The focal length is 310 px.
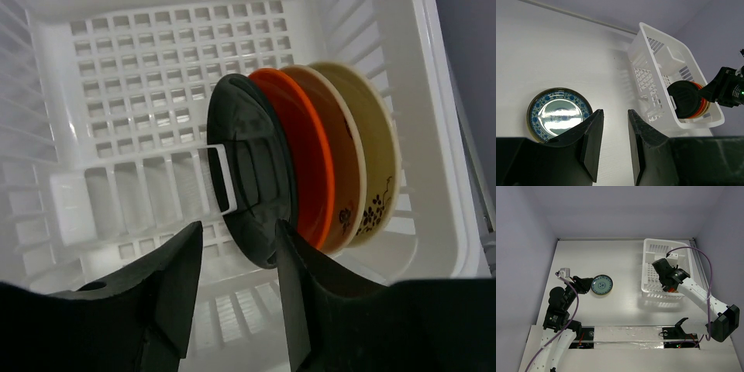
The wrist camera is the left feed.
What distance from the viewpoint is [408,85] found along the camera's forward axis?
217 mm

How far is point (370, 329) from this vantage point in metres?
0.038

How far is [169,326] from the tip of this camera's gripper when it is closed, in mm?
70

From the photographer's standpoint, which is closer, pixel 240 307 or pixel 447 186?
pixel 447 186

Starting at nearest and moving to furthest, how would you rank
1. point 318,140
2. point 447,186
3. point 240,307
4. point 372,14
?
point 318,140 → point 447,186 → point 372,14 → point 240,307

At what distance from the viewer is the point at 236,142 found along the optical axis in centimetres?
24.9

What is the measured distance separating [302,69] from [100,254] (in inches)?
9.13

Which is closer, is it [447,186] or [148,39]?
[447,186]

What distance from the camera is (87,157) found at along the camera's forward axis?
0.925ft

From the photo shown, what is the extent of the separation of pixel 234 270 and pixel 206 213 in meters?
0.065

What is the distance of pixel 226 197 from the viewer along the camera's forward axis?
273mm

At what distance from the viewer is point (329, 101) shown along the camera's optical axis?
0.188m

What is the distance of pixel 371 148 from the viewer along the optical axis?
187 millimetres

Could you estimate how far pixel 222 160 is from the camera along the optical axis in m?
0.266

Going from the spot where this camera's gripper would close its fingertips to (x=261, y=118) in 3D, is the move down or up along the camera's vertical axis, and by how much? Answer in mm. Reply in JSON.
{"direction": "up", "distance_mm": 62}

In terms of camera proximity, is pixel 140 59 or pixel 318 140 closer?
pixel 318 140

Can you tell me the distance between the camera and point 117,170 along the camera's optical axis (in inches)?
11.50

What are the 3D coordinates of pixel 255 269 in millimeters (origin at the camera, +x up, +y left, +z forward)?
(-84, -7, 316)

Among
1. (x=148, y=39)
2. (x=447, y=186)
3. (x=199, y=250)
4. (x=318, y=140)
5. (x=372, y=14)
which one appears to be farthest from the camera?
(x=148, y=39)

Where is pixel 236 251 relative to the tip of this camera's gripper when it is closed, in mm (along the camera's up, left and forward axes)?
(-44, 8, 158)

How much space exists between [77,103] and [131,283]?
0.265 m

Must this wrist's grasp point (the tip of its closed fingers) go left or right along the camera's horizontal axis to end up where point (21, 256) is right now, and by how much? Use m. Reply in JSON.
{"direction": "left", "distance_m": 0.136}

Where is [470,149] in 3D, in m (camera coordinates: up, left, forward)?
(0.051, -0.292, 0.400)

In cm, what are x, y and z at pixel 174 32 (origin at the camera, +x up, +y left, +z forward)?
(15.5, 7.4, 30.2)

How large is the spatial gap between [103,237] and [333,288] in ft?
0.741

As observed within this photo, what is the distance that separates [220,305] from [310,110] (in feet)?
0.634

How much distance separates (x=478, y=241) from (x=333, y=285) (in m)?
0.190
